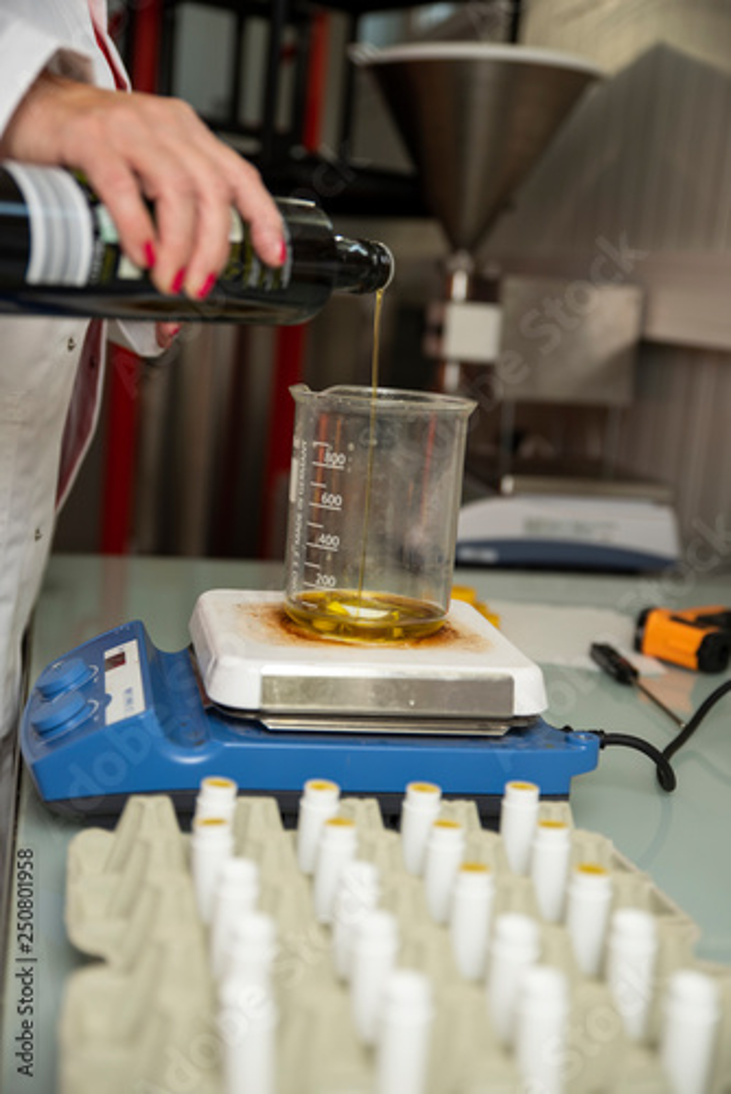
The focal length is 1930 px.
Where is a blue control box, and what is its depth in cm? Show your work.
Location: (191, 740)
Edges: (25, 718), (594, 766)
Apparent size = √((594 - 25)² + (766 - 718)²) = 571 px
Actual size ≈ 30.9 cm
Depth = focal length · actual size / apparent size = 1930 · 30.9 / 571 = 104.4 cm
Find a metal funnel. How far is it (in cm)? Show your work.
Location: (476, 121)
Edges: (427, 204), (515, 47)
Apparent size = √((515 - 427)² + (204 - 47)²) = 180 px
Actual size ≈ 22.5 cm
Depth = focal length · actual size / apparent size = 1930 · 22.5 / 180 = 241.2 cm
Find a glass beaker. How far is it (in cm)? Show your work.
Location: (373, 510)
Edges: (362, 639), (386, 388)
Apparent size = √((386 - 362)² + (639 - 388)²) = 252 px
Actual size ≈ 15.6 cm
Depth = focal length · actual size / apparent size = 1930 · 15.6 / 252 = 119.5 cm
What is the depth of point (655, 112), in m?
2.669
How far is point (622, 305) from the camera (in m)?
2.490
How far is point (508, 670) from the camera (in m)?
1.069
